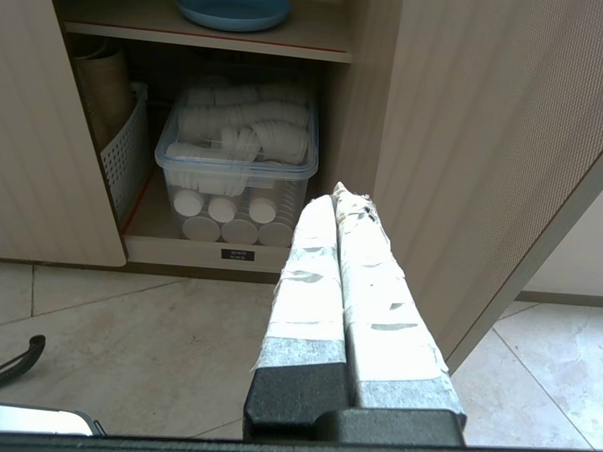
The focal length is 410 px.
Q: The spot at [509, 49] — depth (cm)? Leave out the unit.
A: 23.8
Q: What's the z-distance of the spot at [235, 172] from the camera (cm)? Leave out the unit.
A: 72.8
Q: Which would the camera see as farther away: the spot at [259, 46] or the spot at [452, 260]?
A: spot at [259, 46]
Q: What's the range from the camera to the spot at [85, 312] (cm)? Leave out the unit.
A: 81.8
Q: Find the distance between the spot at [353, 35] and the camera. Answer in cm. Leave out the unit.
A: 64.0
Q: Estimate how far from the lens the spot at [41, 380] is. Answer in cm. Leave out the unit.
A: 71.3
Q: Can you measure the spot at [452, 260] to the spot at [353, 35] (cm)? Leave out the unit.
A: 47.1
